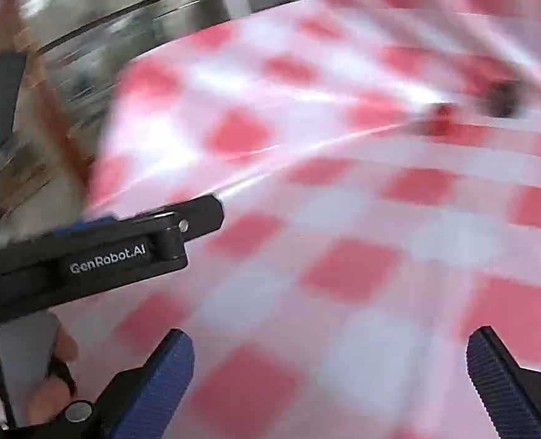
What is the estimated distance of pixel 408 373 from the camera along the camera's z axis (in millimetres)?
180

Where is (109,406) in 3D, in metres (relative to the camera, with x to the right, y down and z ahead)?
(-0.039, 0.042, 0.076)

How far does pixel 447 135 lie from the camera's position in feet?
1.250

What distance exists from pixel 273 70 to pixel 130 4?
1444 millimetres

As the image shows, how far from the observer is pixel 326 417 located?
0.177 meters

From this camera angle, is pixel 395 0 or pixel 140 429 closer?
pixel 140 429

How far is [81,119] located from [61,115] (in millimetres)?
157

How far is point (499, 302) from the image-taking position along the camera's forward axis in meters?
0.192

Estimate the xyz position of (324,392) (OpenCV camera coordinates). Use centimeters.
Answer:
(2.7, 9.3, 19.0)

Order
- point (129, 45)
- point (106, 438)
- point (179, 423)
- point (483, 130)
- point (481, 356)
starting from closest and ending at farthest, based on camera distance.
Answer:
point (106, 438) < point (481, 356) < point (179, 423) < point (483, 130) < point (129, 45)

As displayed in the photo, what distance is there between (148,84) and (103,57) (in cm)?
128.6

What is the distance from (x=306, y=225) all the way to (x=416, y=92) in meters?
0.247

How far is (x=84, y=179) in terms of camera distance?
1.383 metres

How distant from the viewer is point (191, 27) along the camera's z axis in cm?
117.0

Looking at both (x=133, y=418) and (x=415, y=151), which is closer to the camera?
(x=133, y=418)

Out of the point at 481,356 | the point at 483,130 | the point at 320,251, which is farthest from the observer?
the point at 483,130

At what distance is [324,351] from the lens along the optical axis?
21.3cm

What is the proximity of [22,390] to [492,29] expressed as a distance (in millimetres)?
520

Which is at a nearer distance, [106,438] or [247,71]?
[106,438]

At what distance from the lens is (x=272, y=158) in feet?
1.373

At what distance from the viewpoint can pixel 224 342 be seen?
0.246 meters

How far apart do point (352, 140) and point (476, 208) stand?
7.55 inches

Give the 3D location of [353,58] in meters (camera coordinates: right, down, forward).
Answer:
(0.098, -0.203, 0.442)
